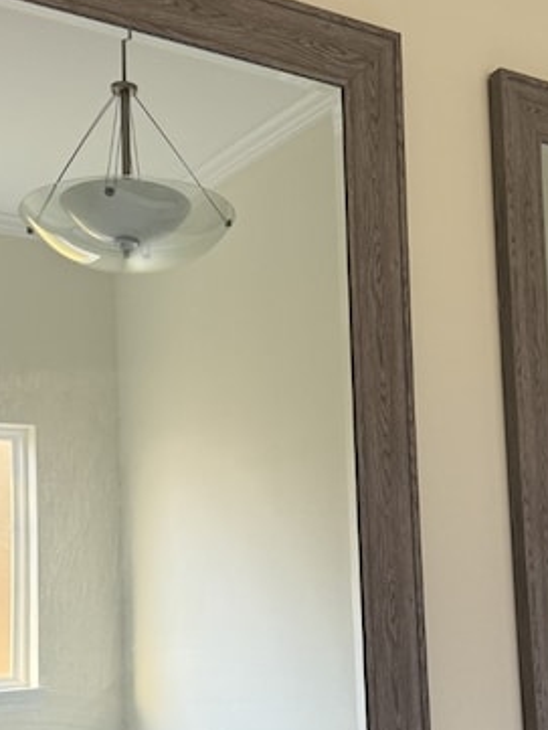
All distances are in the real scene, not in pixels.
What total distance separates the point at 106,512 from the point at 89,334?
0.20m

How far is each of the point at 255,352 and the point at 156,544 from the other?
272mm

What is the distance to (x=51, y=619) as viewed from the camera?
130 cm

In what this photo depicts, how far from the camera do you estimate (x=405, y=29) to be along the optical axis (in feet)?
5.74

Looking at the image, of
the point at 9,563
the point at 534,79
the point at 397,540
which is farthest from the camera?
the point at 534,79

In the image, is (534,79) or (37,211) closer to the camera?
(37,211)

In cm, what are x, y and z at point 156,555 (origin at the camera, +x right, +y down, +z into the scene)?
(-13, 21, 137)

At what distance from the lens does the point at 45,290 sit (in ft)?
4.51

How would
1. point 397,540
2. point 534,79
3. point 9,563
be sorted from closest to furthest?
point 9,563, point 397,540, point 534,79

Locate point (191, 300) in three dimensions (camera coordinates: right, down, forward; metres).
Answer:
(-0.10, -0.07, 1.46)

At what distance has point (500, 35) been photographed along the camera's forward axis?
6.06 feet

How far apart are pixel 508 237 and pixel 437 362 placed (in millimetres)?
221

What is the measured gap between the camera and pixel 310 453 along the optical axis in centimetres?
151

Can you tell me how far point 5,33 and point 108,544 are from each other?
57cm

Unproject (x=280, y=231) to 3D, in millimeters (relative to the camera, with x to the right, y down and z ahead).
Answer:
(9, -162, 1554)

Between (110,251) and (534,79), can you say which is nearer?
(110,251)

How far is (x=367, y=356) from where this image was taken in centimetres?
157

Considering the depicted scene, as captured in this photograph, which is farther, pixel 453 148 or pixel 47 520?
pixel 453 148

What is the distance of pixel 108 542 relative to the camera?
4.42 feet

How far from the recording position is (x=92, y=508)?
135 centimetres

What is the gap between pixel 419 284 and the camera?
1672 millimetres

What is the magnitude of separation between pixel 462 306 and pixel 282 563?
469 mm

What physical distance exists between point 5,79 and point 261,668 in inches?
28.1
